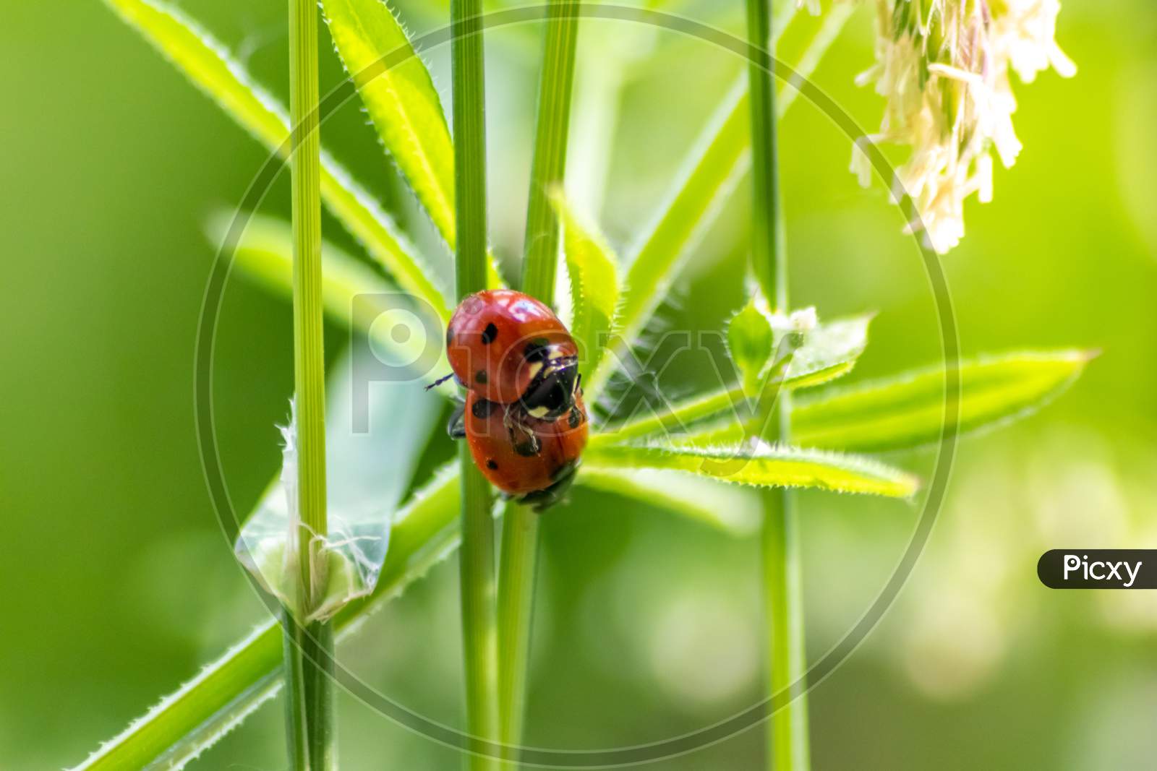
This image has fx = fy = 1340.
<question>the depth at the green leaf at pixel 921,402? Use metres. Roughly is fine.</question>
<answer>Approx. 0.06 m</answer>
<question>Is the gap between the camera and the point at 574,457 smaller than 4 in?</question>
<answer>Yes</answer>
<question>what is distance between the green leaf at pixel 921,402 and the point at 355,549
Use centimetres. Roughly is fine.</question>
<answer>Approx. 3 cm</answer>
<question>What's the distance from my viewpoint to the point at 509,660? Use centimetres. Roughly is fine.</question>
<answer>Approx. 5 cm</answer>
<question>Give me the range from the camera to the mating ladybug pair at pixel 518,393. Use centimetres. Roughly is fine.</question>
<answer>Approx. 7 cm</answer>
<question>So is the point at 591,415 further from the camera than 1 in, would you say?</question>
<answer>Yes</answer>
